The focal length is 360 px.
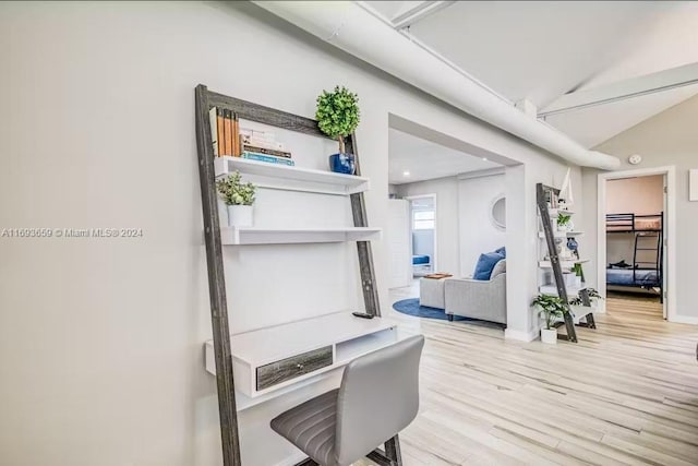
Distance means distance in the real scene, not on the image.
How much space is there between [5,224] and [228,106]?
89 cm

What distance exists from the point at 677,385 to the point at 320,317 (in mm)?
3048

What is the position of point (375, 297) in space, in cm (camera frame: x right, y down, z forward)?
(15, 37, 204)

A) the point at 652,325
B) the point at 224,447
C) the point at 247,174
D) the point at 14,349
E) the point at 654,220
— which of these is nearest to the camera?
the point at 14,349

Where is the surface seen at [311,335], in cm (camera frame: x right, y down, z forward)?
(-17, 47, 166)

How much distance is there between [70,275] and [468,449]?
219 cm

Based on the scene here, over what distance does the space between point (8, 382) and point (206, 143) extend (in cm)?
103

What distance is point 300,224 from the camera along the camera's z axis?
1.91m

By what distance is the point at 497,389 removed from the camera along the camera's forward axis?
9.47ft

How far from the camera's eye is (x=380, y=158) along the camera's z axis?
92.1 inches

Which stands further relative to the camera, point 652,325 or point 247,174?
point 652,325

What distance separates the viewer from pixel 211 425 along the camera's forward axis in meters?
1.57

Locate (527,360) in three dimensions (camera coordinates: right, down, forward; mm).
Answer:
(1740, 1245, 3498)

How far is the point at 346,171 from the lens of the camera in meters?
1.89

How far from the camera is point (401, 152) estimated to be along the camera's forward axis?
17.6 ft

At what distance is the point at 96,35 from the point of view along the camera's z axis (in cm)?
130

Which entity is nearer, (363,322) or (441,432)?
(363,322)

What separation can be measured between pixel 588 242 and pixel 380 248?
4988 millimetres

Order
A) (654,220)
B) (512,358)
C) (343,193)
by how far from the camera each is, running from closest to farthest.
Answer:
(343,193), (512,358), (654,220)

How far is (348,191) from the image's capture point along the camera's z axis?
6.92 ft

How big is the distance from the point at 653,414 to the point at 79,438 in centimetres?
331

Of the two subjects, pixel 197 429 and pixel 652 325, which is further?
pixel 652 325

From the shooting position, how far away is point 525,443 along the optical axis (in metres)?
2.15
